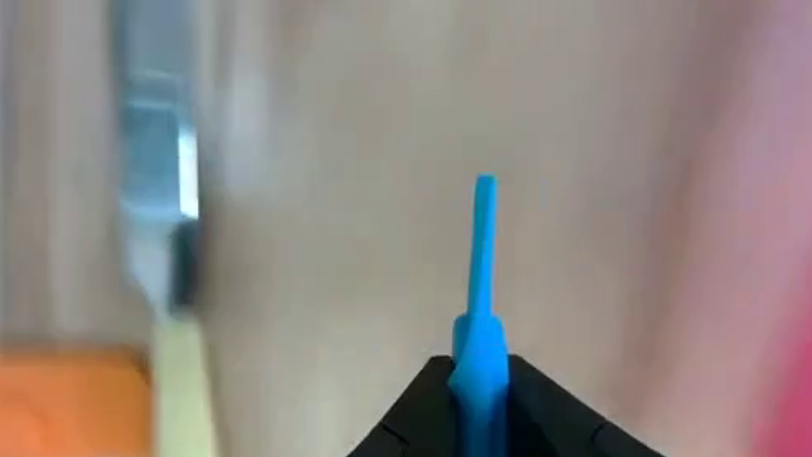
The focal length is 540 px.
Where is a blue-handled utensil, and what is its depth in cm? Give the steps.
Position in the image: (481, 353)
Edges: (449, 383), (509, 383)
Span in the image = 509 - 449 = 60 px
True span ≈ 1.1 cm
Depth = focal length * true span / span in the image = 540 * 1.1 / 60 = 9.9 cm
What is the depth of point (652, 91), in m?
0.140
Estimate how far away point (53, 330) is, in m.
0.129
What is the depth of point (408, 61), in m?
0.127
